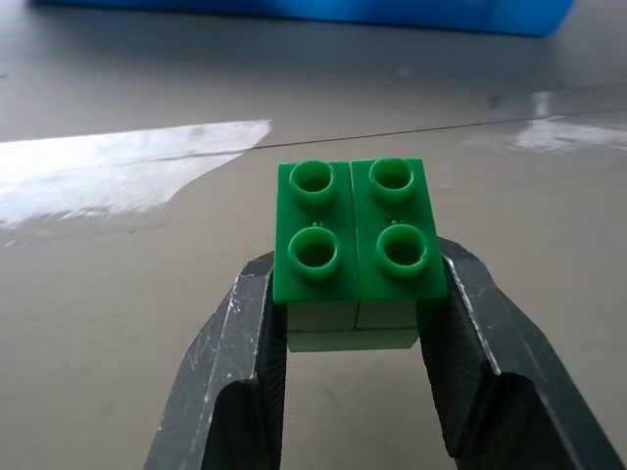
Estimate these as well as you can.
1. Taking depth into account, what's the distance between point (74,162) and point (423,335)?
About 15.7 cm.
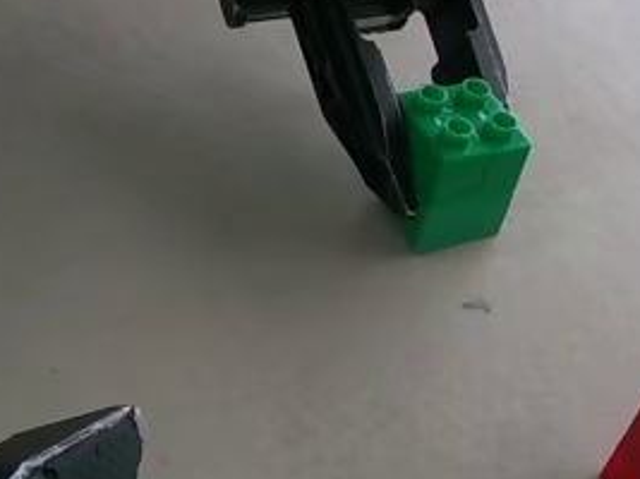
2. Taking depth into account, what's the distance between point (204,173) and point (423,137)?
About 7.2 cm.
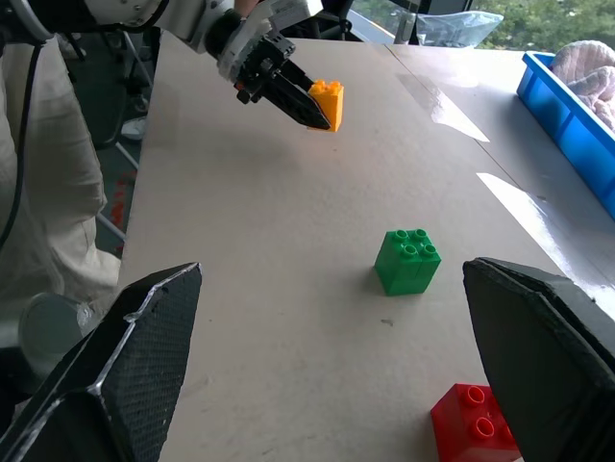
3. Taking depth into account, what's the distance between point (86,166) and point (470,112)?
About 62.9 cm.
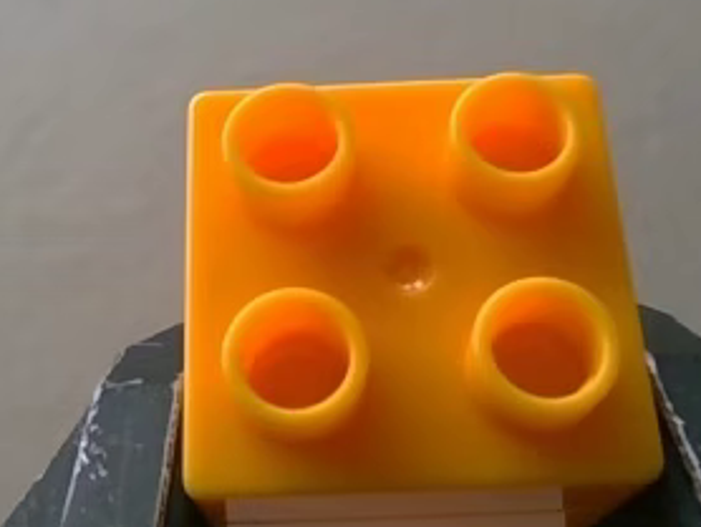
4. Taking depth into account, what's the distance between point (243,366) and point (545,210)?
About 2.6 cm.
